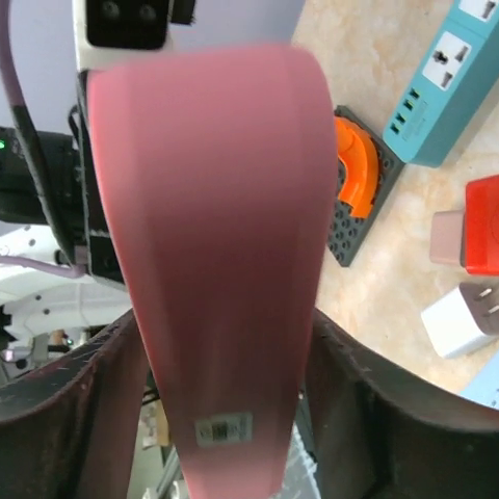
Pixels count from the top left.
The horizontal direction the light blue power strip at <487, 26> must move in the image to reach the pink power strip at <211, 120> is left.
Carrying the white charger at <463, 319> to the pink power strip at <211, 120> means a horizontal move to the left in the frame.
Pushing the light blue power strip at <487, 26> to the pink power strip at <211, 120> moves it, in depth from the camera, closer
